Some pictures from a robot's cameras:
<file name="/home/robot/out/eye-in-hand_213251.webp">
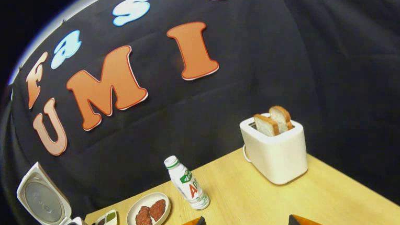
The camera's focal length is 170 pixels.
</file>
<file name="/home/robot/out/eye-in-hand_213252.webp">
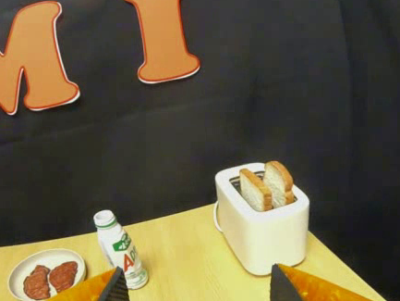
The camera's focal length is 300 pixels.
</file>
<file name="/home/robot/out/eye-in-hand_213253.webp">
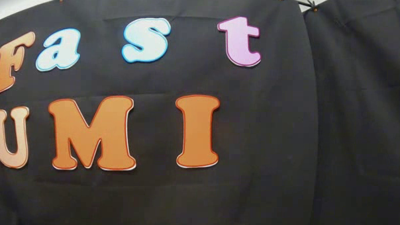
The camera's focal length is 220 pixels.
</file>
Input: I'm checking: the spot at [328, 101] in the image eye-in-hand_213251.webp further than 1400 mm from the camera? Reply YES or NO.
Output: NO
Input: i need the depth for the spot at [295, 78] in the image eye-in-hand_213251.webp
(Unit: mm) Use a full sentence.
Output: Along the camera's viewing axis, the spot at [295, 78] in the image eye-in-hand_213251.webp is 716 mm out.
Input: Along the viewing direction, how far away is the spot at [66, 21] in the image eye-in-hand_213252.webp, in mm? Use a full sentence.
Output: Looking through the camera, the spot at [66, 21] in the image eye-in-hand_213252.webp is about 613 mm away.
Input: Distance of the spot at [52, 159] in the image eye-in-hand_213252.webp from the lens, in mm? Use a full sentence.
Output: The range from the camera to the spot at [52, 159] in the image eye-in-hand_213252.webp is 730 mm.
